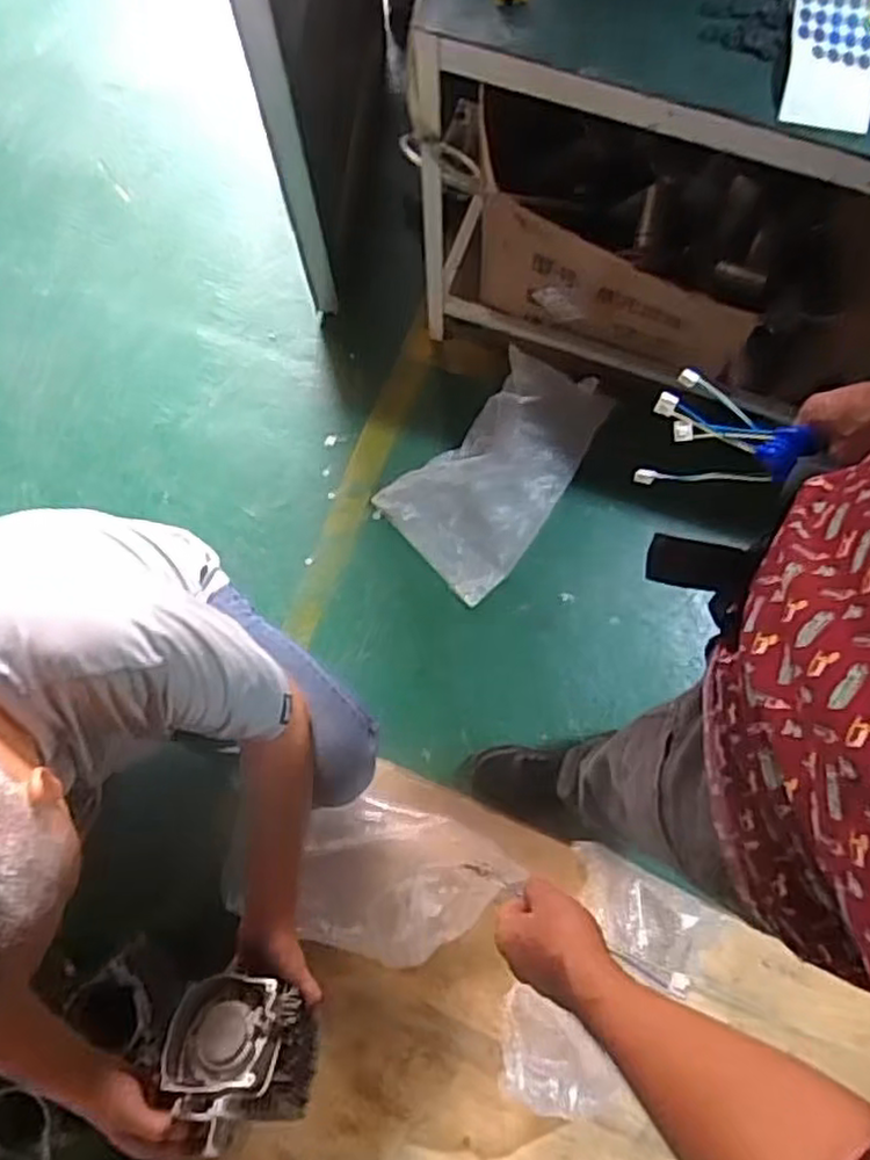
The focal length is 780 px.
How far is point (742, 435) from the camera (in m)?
0.644
